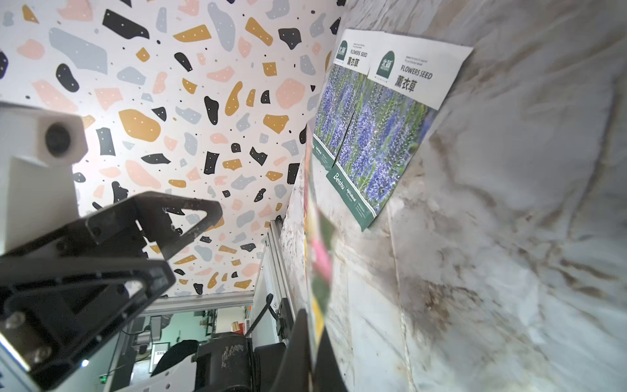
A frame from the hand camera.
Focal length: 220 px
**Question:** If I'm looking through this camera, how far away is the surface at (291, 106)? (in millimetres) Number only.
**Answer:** 474

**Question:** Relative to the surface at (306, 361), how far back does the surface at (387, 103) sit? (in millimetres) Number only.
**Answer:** 163

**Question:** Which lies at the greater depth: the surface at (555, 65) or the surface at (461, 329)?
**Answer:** surface at (461, 329)

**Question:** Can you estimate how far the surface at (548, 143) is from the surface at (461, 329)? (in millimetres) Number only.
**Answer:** 116

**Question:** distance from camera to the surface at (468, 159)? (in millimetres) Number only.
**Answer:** 152

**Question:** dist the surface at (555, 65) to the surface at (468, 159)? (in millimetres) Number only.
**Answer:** 58

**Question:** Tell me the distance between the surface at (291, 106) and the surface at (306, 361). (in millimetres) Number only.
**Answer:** 466

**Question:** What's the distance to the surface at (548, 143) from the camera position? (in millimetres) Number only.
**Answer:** 116

